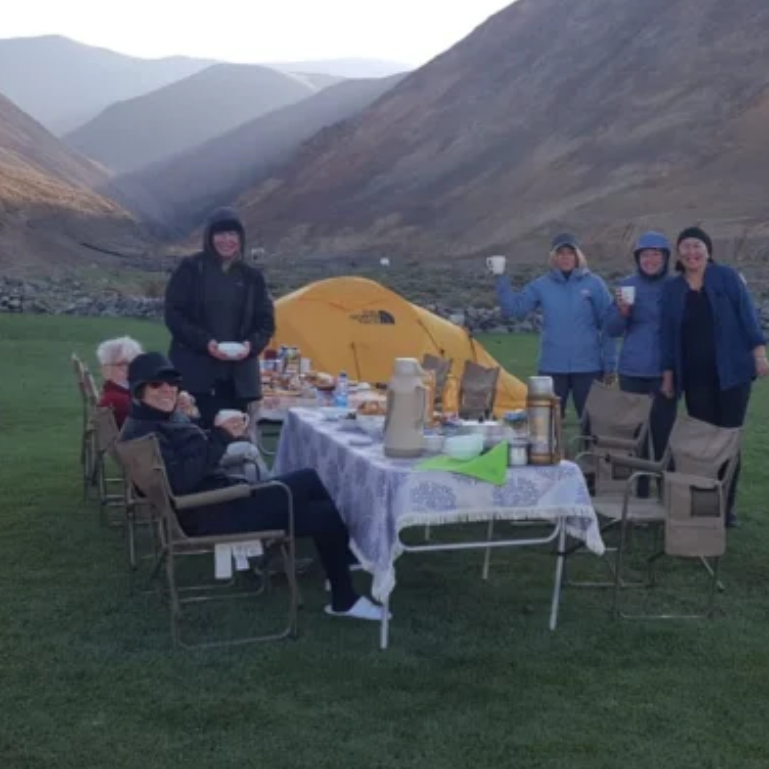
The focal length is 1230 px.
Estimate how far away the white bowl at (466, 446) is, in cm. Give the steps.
Edges: (442, 449), (484, 444)
True span ~ 19.6 cm
Span in pixels = sqrt((484 - 442)**2 + (449 - 444)**2) = 42 px
Distance from the camera = focal length * true span / span in pixels = 1230 * 19.6 / 42 = 574.0 cm
